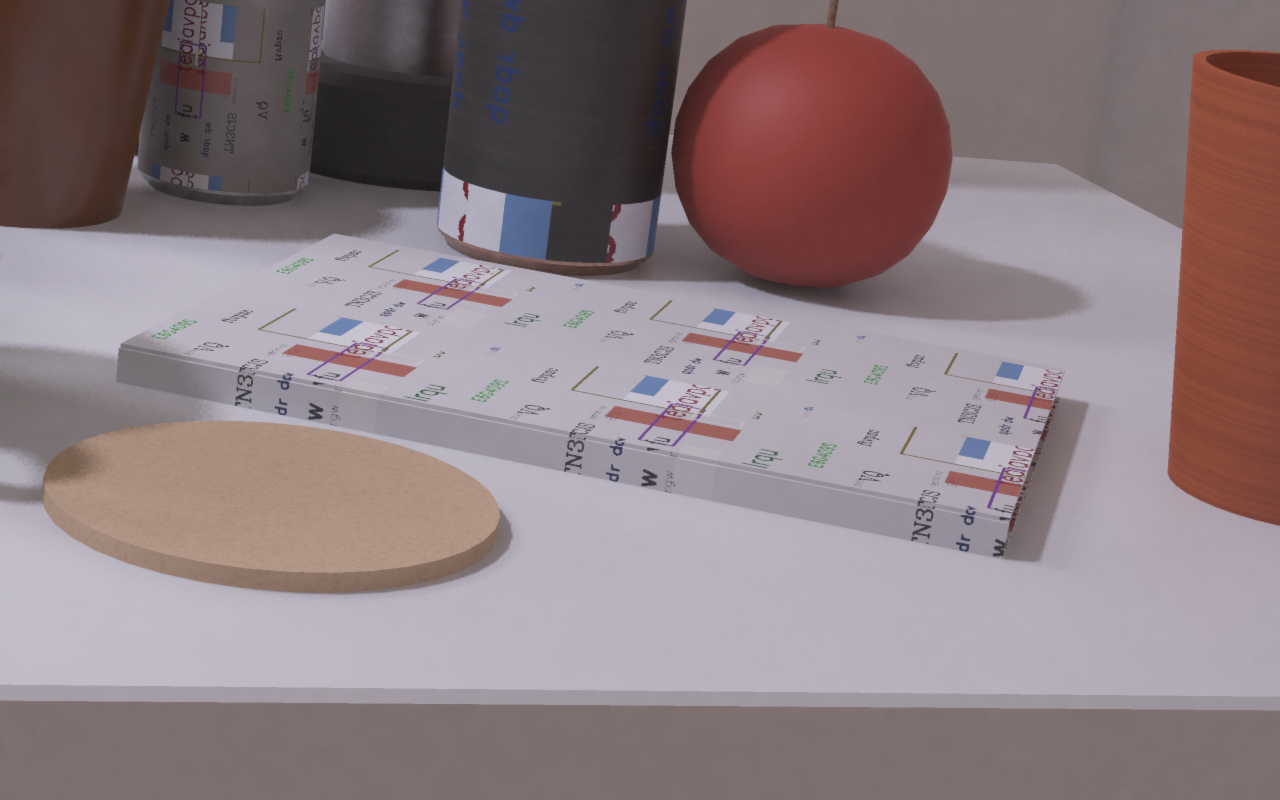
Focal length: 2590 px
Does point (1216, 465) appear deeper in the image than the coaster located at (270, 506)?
yep
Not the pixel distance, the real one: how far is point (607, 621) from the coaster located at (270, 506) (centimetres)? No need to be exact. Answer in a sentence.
I'd say 8 cm.
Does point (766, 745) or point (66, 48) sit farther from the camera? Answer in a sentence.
The farther one is point (66, 48).
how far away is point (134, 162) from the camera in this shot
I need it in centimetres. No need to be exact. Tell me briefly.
Around 83 cm.
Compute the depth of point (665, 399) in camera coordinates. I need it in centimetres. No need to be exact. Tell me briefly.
Maybe 61 cm.
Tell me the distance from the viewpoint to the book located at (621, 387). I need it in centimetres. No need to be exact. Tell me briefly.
62 cm, roughly.
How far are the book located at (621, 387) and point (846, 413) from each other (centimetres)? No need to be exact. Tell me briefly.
roughly 5 cm
